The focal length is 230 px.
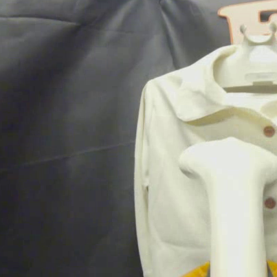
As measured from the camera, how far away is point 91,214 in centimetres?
60.5

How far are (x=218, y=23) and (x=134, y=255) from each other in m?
0.91

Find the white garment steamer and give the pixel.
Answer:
(233,245)

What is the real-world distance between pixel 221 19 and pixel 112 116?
522 millimetres

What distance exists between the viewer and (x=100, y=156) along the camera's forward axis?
656 millimetres

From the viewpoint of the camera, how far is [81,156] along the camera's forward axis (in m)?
0.63

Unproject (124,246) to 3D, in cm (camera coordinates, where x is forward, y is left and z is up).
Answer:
(60.4, 7.1, -34.9)

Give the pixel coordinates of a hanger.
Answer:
[258, 62]

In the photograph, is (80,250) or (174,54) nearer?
(80,250)

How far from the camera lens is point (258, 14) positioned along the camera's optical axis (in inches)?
23.26

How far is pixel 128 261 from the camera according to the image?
0.59m

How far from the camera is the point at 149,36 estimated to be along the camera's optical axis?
79.5cm

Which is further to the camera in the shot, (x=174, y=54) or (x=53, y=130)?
(x=174, y=54)

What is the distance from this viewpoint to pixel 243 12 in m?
0.62

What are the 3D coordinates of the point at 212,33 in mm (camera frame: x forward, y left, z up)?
(681, -206, 425)

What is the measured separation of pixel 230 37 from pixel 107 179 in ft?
2.08

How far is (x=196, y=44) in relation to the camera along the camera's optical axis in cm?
72.3

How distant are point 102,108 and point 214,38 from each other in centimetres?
44.2
